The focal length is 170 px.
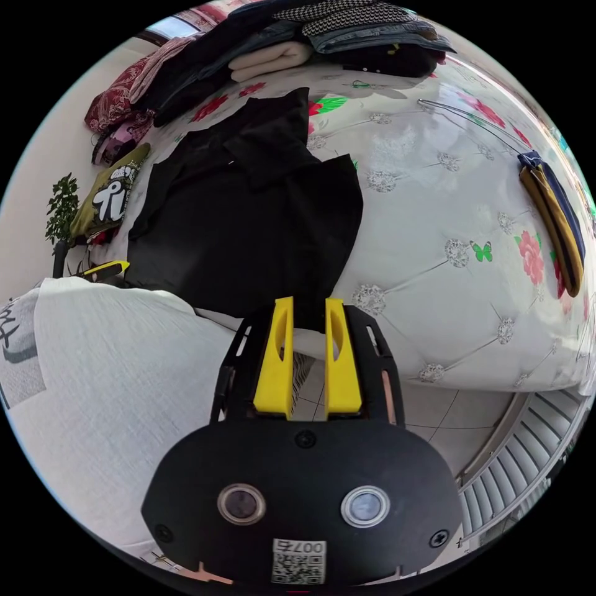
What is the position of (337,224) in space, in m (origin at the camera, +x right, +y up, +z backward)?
(0.040, 0.085, -0.170)

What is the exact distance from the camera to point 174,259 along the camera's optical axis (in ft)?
0.79

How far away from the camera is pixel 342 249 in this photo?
6.67 inches

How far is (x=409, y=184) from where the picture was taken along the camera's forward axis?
148 millimetres

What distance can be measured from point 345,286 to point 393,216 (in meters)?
0.09

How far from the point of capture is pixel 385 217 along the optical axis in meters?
0.16

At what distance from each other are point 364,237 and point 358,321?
0.11 metres

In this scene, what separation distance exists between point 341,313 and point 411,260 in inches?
4.50

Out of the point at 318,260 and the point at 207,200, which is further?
the point at 207,200

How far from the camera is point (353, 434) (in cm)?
4.4

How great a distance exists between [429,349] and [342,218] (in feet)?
0.55

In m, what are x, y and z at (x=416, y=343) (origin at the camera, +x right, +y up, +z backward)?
(0.122, -0.040, -0.155)

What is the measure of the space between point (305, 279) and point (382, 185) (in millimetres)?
141

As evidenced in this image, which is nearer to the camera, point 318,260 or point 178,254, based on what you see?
point 318,260

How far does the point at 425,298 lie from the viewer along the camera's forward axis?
0.489 feet

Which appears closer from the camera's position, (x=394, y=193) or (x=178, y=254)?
(x=394, y=193)

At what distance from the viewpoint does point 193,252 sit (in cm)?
22.7

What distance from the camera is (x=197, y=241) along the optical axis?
0.22 metres

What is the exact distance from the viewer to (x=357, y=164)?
0.540ft

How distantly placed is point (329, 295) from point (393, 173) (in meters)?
0.17

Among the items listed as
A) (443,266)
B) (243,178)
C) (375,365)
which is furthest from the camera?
(243,178)

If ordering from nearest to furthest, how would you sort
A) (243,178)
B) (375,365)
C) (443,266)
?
(375,365) < (443,266) < (243,178)

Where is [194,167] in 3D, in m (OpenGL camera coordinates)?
(-0.202, 0.264, -0.236)
